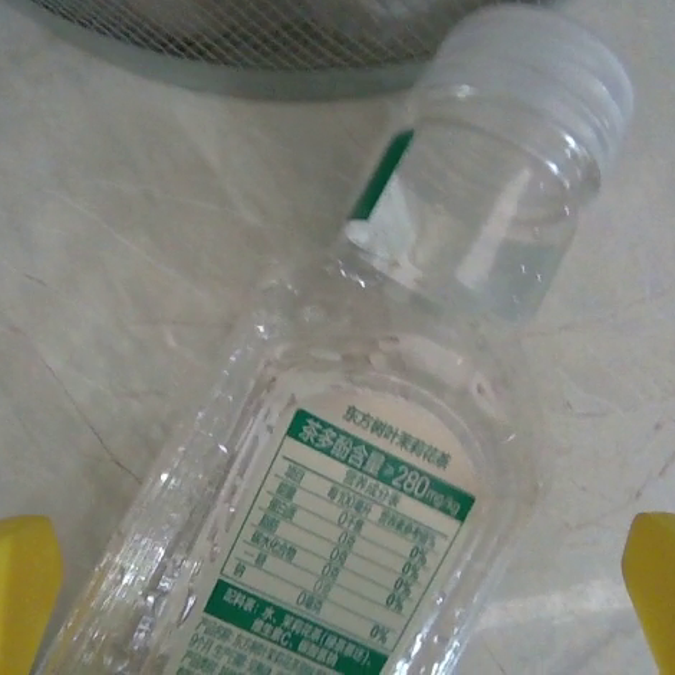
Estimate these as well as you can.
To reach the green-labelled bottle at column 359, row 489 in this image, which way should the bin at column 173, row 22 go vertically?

down

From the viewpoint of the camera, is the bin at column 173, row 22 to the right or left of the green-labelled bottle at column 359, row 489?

left

